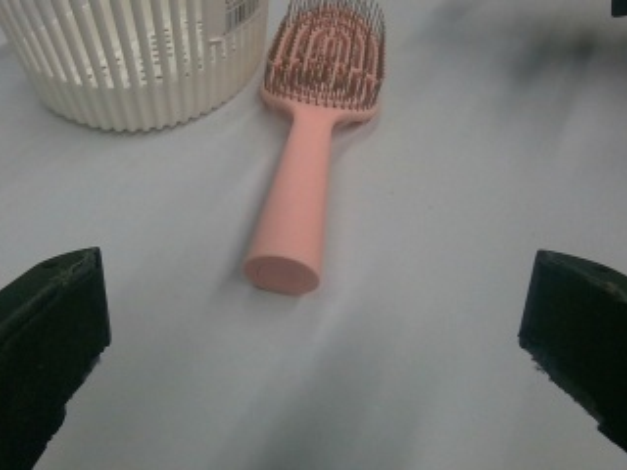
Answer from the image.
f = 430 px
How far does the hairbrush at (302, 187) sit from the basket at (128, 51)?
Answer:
Close to 10.0 cm.
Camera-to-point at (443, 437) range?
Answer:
15.9 cm, roughly.
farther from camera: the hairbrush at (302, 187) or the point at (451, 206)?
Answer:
Looks like the point at (451, 206).
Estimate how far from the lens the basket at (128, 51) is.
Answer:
I'd estimate 18.5 cm.
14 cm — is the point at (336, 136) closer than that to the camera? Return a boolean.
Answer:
False
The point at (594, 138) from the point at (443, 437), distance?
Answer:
Roughly 22.1 cm.
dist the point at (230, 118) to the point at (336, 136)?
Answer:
I get 6.3 cm.
